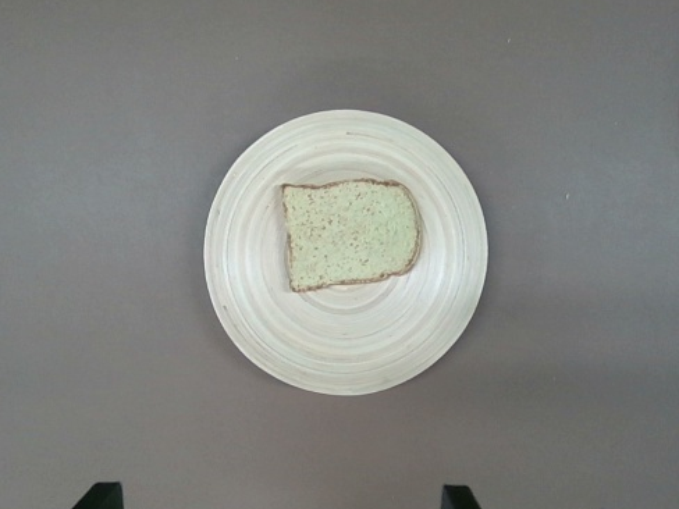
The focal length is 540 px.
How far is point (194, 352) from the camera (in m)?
0.64
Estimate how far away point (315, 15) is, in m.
0.58
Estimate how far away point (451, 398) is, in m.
0.64
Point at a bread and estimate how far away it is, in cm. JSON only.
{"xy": [354, 230], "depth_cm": 58.5}
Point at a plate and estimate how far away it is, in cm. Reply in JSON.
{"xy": [337, 341], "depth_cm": 61.4}
